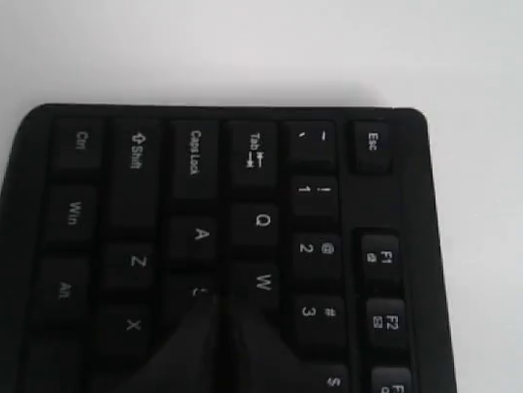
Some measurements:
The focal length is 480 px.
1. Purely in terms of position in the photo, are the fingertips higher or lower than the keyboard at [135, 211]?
lower
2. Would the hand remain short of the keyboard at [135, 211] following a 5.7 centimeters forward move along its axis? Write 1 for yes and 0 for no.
0
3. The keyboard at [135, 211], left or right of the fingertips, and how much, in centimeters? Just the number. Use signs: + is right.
-2.6
